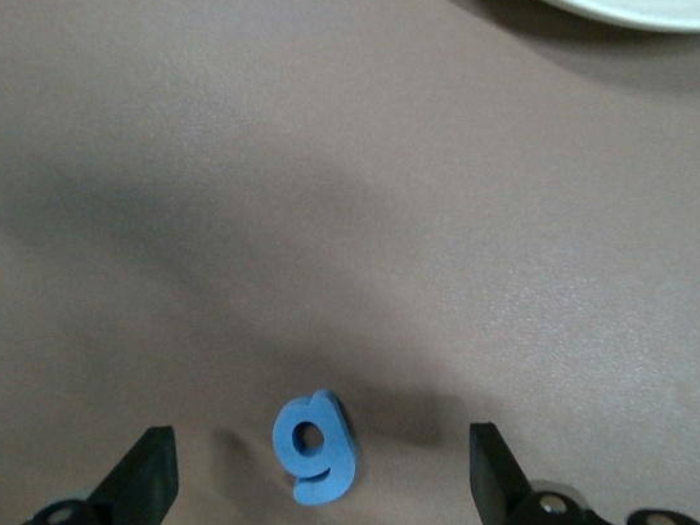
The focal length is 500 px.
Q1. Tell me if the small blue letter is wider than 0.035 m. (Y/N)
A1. N

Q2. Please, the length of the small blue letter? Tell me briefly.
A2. About 0.034 m, I think.

